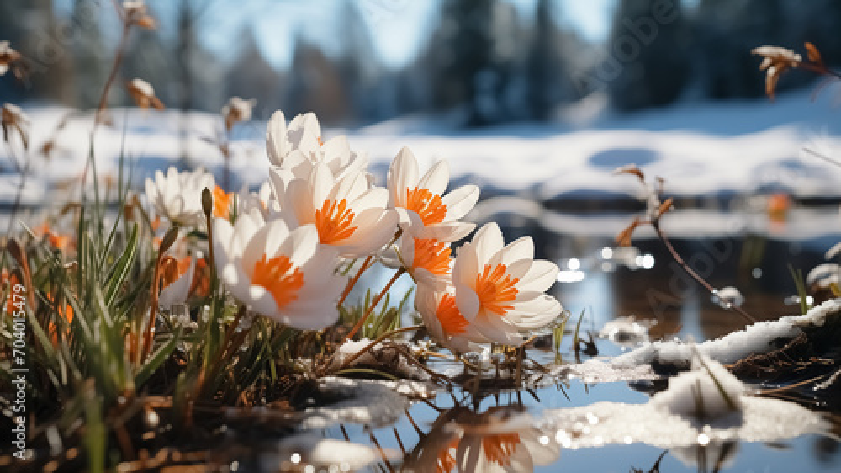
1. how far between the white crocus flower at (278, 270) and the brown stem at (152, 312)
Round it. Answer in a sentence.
Between the white crocus flower at (278, 270) and the brown stem at (152, 312), the distance is 3 inches.
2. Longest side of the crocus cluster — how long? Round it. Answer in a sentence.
The estimated length of the crocus cluster is 7 inches.
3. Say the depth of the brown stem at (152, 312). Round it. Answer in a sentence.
Looking through the camera, the brown stem at (152, 312) is about 19 inches away.
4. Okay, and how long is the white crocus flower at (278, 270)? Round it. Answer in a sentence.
Measured end to end, the white crocus flower at (278, 270) is approximately 2 inches.
